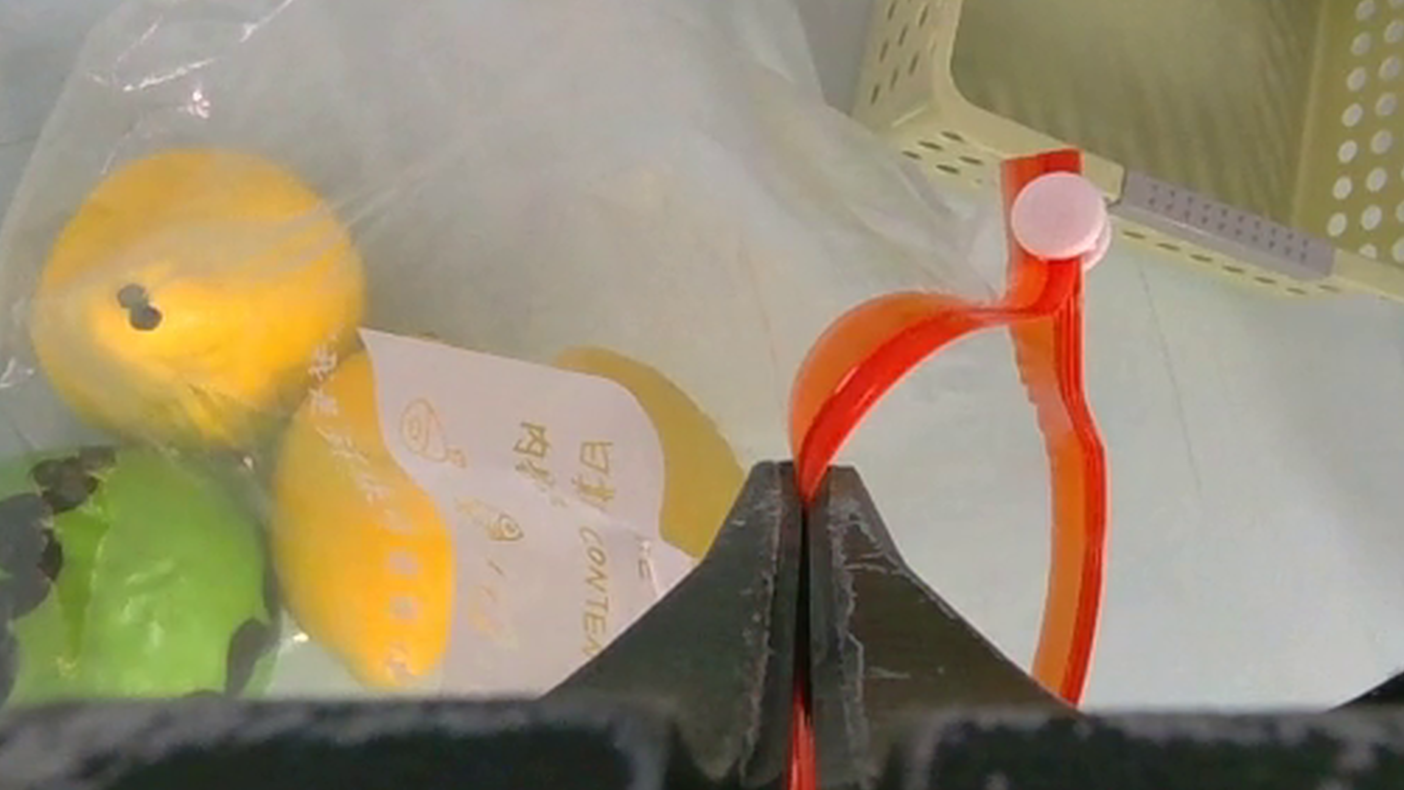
If a scanner read the photo column by column starting from the right, which would it reach first: the round yellow fruit at (200, 275) or the white label at (522, 438)?
The white label.
Which horizontal direction in the image must a gripper holding the white label at (522, 438) go to deliver it to the round yellow fruit at (200, 275), left or right?
Left.
